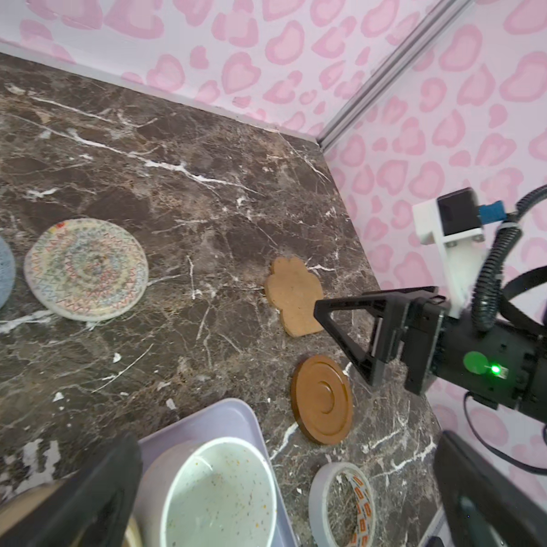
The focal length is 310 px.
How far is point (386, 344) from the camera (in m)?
0.217
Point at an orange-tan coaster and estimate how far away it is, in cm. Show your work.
Position in the image: (294, 291)
Opposite edges: (294, 257), (294, 336)
Size in pixels = 336 - 257 = 79 px
Physical size: about 12.4 cm
Depth = focal length * physical size / size in pixels = 310 * 12.4 / 79 = 48.7 cm
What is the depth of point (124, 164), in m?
0.385
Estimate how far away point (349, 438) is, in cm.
43.8
